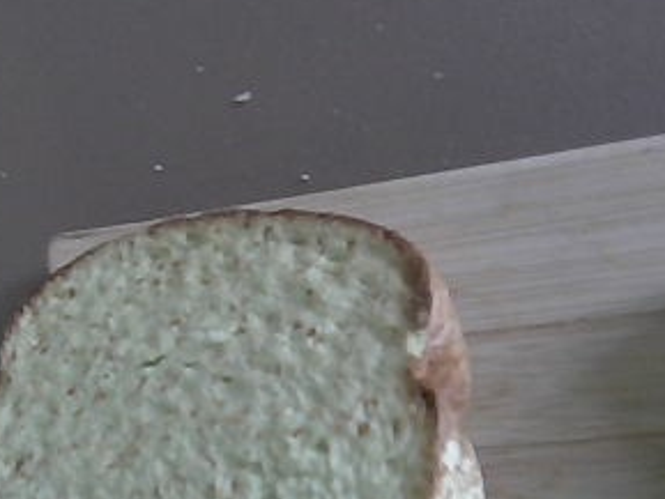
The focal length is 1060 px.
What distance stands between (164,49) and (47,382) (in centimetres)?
11.9

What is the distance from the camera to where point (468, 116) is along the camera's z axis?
0.268 metres

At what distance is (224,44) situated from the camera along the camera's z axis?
0.286m

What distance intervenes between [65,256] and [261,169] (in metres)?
0.055

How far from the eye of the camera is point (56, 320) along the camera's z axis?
8.22 inches

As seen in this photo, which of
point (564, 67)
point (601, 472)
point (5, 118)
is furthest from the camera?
point (5, 118)

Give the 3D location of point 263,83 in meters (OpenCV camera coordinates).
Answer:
(-0.018, -0.043, 0.282)

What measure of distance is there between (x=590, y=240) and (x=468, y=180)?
0.030m

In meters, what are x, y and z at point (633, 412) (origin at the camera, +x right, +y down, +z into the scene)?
(0.063, 0.035, 0.228)

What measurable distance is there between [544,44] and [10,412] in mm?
154

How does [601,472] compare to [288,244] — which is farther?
[601,472]

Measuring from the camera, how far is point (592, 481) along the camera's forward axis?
0.227 metres

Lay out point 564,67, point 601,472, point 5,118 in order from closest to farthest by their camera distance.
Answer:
point 601,472 → point 564,67 → point 5,118

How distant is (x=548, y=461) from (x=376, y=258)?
7.3cm

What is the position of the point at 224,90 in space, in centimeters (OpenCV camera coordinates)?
(-2.9, -4.1, 28.3)

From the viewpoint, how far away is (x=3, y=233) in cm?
28.7

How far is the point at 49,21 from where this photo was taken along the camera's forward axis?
0.299 m

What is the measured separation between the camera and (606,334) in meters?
0.233

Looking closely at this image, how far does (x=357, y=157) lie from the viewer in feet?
0.891

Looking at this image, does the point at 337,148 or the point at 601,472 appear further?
the point at 337,148

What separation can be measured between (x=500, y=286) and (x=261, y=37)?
9.5 cm

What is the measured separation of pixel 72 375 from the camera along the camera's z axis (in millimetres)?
200
